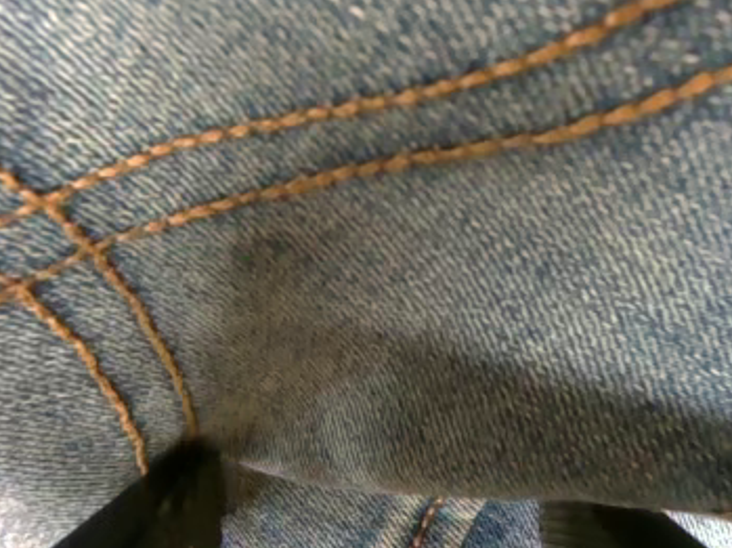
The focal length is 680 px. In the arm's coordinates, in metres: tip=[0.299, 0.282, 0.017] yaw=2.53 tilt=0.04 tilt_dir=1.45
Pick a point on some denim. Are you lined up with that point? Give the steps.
Denim: pixel (684, 307)
Going straight down, the gripper lands at: (376, 482)
Offset right in the picture: about 0.031 m
Offset up in the picture: about 0.035 m
Picture right, in the arm's axes = (cos(yaw), sin(yaw)) = (cos(2.53), sin(2.53)) = (-0.819, 0.574)
Picture up, in the arm's axes = (-sin(yaw), cos(yaw)) = (-0.574, -0.819)
Move = offset right * picture right + offset up * picture up = 0.031 * (-0.819, 0.574) + 0.035 * (-0.574, -0.819) = (-0.045, -0.011) m
New position = tip + move = (0.299, 0.282) + (-0.045, -0.011) = (0.254, 0.271) m
Distance to move = sqrt((-0.045)^2 + (-0.011)^2) = 0.046 m
Lined up (within 0.02 m)? 0.046 >= 0.02, so no
